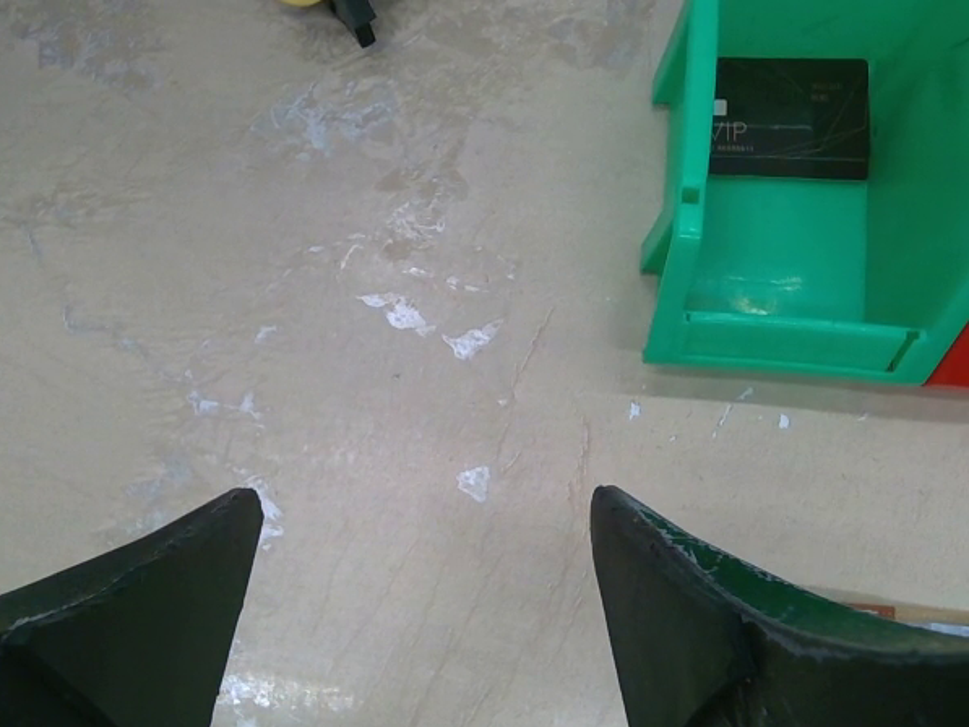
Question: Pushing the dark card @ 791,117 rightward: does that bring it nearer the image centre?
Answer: No

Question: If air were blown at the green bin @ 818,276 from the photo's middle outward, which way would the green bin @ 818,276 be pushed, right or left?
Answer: Right

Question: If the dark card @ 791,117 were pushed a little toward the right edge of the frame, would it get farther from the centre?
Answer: Yes

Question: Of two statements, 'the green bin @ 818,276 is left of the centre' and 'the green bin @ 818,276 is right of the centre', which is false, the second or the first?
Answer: The first

